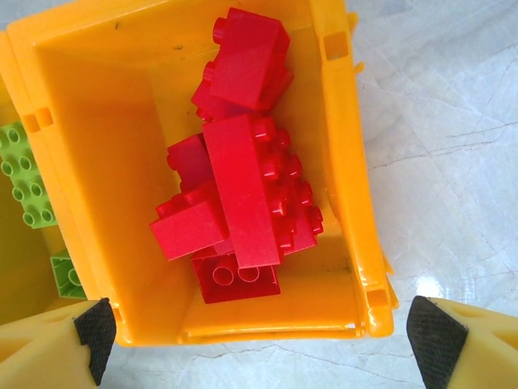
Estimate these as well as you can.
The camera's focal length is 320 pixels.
Q: Which lateral direction decreases the gripper's distance from the lime green lego brick @ [67, 279]?
A: left
Q: The red lego @ [191, 224] to the right of fingertips? (Y/N)
A: N
Q: If the red lego @ [191, 224] is the reference, is the lime green lego brick @ [67, 279] closer to the camera or farther away?
A: farther
